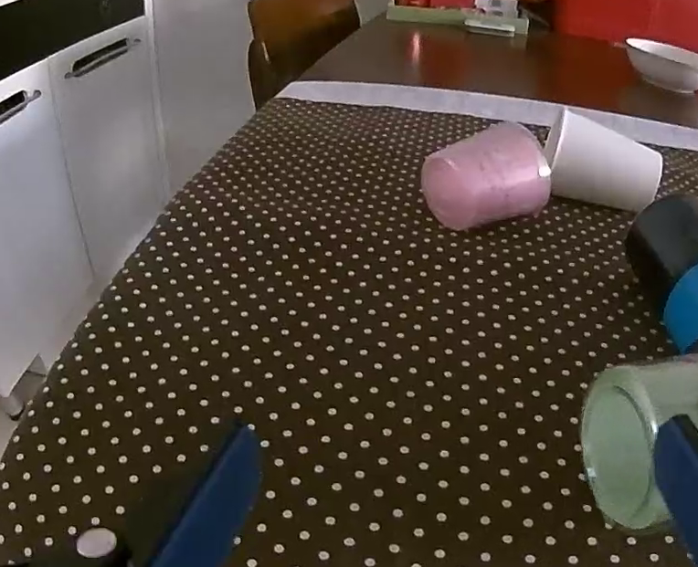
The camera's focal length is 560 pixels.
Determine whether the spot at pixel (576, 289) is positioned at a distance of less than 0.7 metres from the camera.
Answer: Yes
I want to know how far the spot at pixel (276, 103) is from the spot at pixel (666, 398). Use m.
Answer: 0.521 metres
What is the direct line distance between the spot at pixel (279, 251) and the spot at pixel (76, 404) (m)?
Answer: 0.164 metres
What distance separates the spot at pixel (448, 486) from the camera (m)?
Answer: 0.221 metres
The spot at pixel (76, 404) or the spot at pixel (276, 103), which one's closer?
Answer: The spot at pixel (76, 404)
